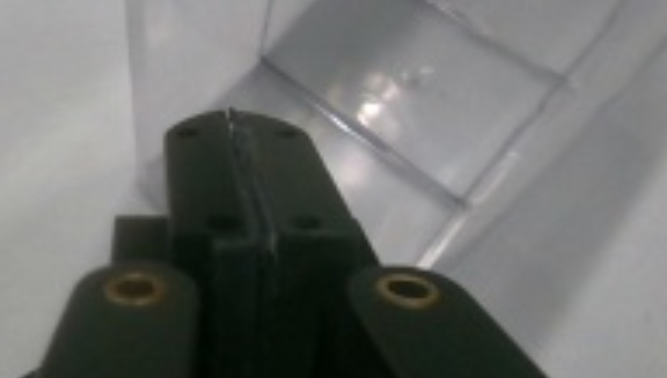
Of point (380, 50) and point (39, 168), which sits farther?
point (380, 50)

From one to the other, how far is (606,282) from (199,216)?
100 mm

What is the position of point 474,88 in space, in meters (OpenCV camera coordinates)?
(0.030, -0.022, 0.181)

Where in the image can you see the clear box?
(484, 26)

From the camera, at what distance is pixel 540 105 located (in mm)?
181

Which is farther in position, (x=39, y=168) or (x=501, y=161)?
(x=501, y=161)

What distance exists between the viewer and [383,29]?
0.18 meters

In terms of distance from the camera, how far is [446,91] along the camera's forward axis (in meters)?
0.18

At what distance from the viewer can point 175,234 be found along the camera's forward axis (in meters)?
0.09

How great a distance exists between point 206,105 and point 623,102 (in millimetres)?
93

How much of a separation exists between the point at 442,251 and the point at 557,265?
0.02 m

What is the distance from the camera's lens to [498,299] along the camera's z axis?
0.16 meters

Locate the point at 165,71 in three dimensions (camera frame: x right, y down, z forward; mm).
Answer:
(-38, -26, 167)

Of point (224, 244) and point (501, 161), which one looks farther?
point (501, 161)

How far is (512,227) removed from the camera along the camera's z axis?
6.49 inches

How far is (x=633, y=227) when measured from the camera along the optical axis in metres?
0.17

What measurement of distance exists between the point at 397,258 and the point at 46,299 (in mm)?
70

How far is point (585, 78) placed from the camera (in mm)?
187
